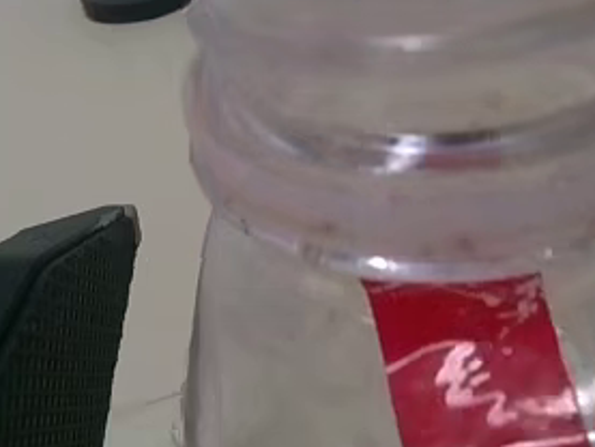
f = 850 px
With the point at x=11, y=248 as zero, what's the depth of the point at x=119, y=33? Report lengths in meters.
0.370 metres
Depth of the point at x=35, y=402 from the viewer? Report lengths in meters.
0.074 metres
From where this photo was taken, how far away is the point at x=54, y=280? Report lengths in meters.
0.078 metres
